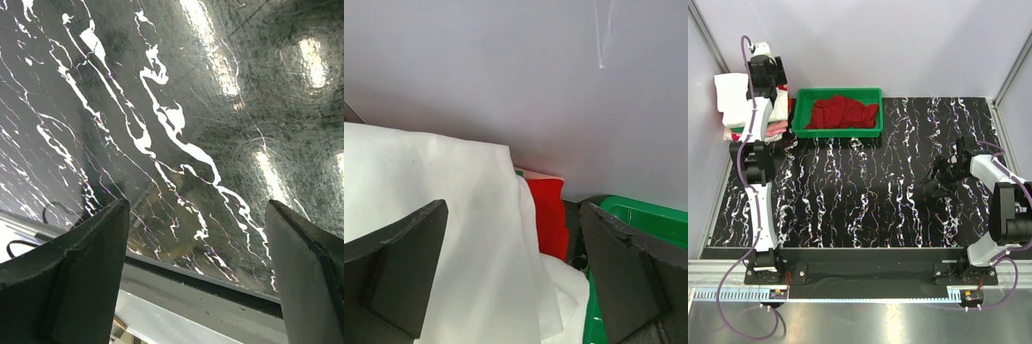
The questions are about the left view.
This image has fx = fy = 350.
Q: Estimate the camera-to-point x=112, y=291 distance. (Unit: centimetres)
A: approximately 12.4 centimeters
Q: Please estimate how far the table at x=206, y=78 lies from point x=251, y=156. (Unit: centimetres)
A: approximately 5.1 centimeters
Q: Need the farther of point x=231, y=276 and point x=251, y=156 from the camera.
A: point x=231, y=276
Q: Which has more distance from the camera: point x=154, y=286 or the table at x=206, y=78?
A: point x=154, y=286
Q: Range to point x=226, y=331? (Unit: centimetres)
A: approximately 46.2 centimeters
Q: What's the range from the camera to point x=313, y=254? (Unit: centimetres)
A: approximately 8.5 centimeters
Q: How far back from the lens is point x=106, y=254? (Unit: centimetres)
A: approximately 11.5 centimeters
